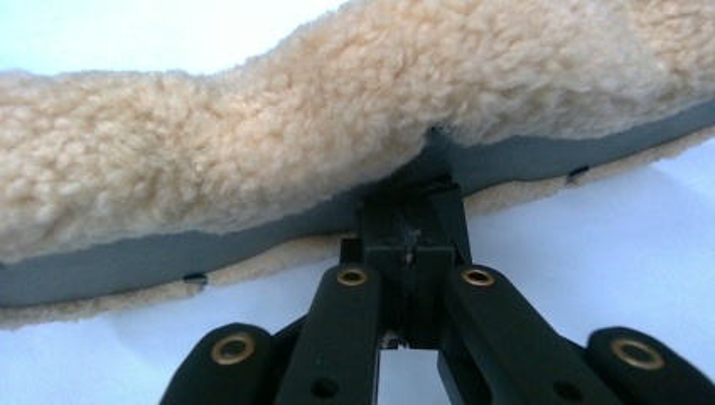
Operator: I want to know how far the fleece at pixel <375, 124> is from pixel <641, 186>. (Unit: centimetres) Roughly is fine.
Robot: 18 centimeters
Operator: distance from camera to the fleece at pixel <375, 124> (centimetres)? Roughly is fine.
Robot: 7 centimeters
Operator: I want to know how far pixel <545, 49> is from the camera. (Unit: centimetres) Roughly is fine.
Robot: 7 centimeters
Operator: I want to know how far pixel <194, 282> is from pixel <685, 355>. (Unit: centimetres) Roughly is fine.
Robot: 20 centimeters
